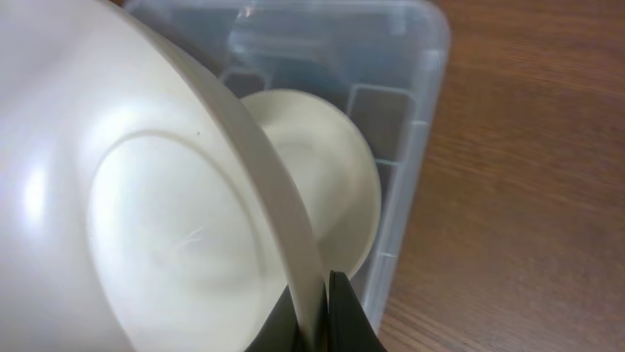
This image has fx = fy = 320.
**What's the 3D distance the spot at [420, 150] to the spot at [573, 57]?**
151 millimetres

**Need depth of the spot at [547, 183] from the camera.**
280 millimetres

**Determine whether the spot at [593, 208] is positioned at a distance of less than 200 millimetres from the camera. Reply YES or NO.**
NO

